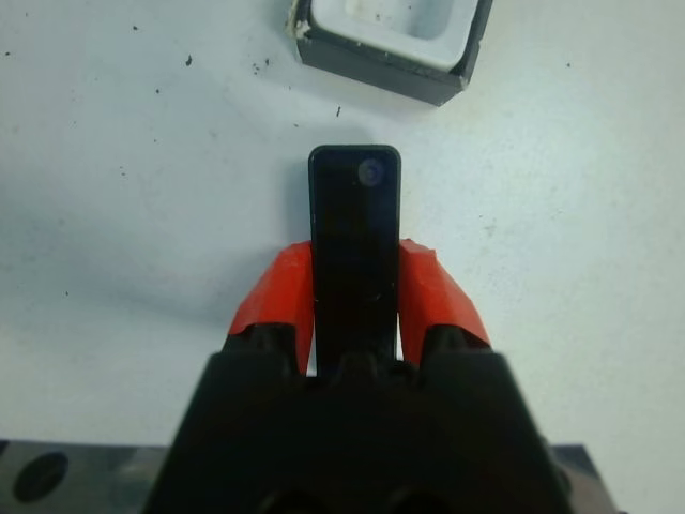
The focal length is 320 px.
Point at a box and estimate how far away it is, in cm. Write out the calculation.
Position in the image: (387, 44)
Opposite edges: (298, 53), (477, 53)
Size in the image = 477 - 298 = 179 px
Actual size: about 5.1 cm
Depth = focal length * actual size / size in the image = 320 * 5.1 / 179 = 9.1 cm
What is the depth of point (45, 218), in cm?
10.4
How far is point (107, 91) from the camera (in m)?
0.097
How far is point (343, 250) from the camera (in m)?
0.107
